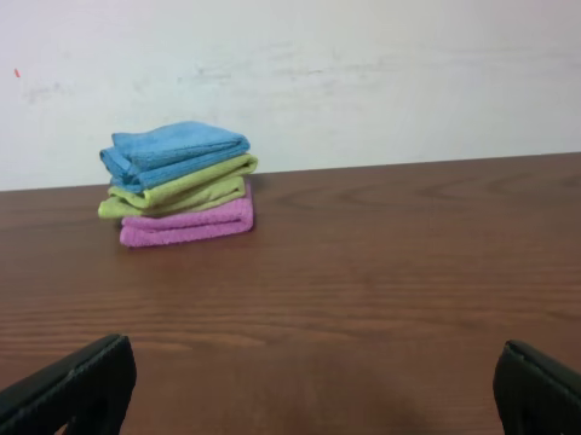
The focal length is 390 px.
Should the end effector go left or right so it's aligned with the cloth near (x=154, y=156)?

left

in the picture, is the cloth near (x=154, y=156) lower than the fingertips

no

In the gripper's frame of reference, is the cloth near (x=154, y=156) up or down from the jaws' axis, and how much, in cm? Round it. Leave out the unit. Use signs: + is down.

6

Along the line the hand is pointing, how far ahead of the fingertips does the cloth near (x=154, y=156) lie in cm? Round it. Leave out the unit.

34

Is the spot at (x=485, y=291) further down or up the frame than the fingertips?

up

